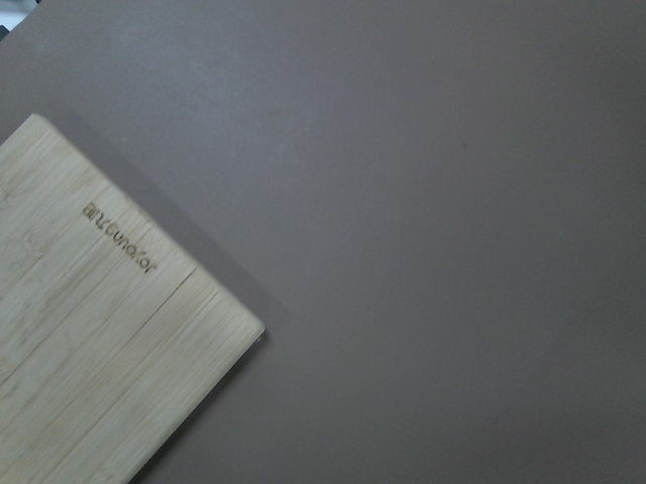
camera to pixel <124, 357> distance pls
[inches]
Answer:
12.7 inches
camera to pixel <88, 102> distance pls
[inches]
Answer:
14.4 inches
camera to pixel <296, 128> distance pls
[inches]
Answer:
14.1 inches
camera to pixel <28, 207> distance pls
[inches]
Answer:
13.3 inches
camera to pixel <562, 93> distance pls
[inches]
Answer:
14.1 inches
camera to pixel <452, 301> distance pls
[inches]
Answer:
13.3 inches
